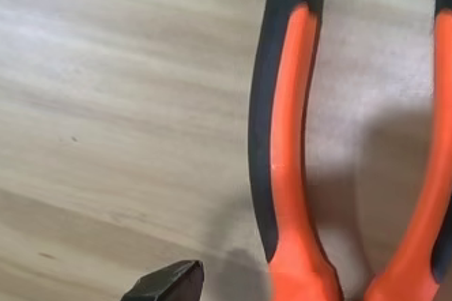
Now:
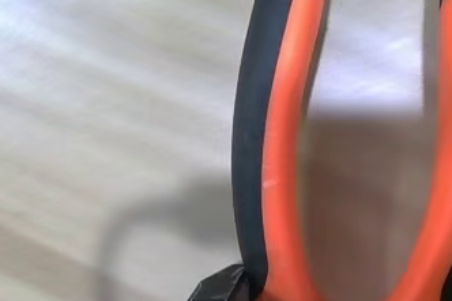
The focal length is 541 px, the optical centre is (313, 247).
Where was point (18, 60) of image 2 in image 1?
[125, 86]
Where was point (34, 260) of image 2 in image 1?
[161, 255]
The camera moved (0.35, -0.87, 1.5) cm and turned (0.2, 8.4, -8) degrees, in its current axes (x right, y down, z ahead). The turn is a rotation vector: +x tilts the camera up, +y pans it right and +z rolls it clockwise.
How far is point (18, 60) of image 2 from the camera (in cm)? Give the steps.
In image 1: (125, 86)
Lens distortion: small
Corrected for the turn = (125, 86) rotated by (-0.2, -8.4, 8) degrees = (58, 46)
Parallax in x = 58 - 18 = 40 px
Pixels from centre = 58 - 313 = -255 px
Depth = (focal length * move right - pixels from centre * move ahead) / parallax = (541 * 0.35 - (-255) * 1.5) / 40 = (189.35 - (-382.5)) / 40 = 571.85 / 40 = 14.3 cm
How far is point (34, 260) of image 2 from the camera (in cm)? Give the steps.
In image 1: (161, 255)
Lens distortion: small
Corrected for the turn = (161, 255) rotated by (-0.2, -8.4, 8) degrees = (72, 229)
Parallax in x = 72 - 34 = 38 px
Pixels from centre = 72 - 313 = -241 px
Depth = (focal length * move right - pixels from centre * move ahead) / parallax = (541 * 0.35 - (-241) * 1.5) / 38 = (189.35 - (-361.5)) / 38 = 550.85 / 38 = 14.5 cm
